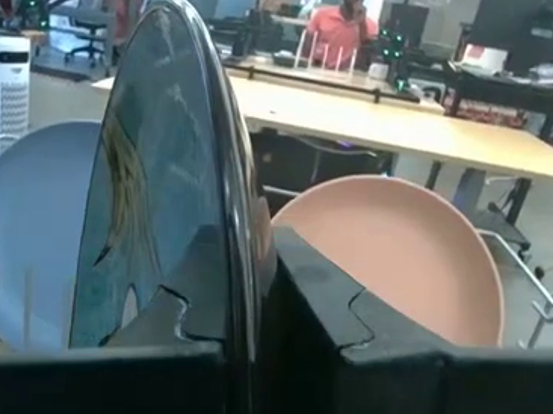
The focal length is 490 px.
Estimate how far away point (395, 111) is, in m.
2.186
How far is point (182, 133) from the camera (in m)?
0.126
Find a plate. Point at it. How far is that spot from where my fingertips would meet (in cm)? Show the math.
Where the fingertips would meet: at (267, 251), depth ≈ 10.9 cm
Plate: at (389, 230), depth ≈ 39.9 cm
Forward = object depth - fingertip depth = 39.9 - 10.9 = 29.0 cm
Right of the fingertips ≈ 12.7 cm
Down from the fingertips ≈ 3.3 cm
Total distance = √(forward² + right² + down²) = √(29.0² + 12.7² + 3.3²) = 31.8 cm
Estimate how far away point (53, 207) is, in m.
0.430
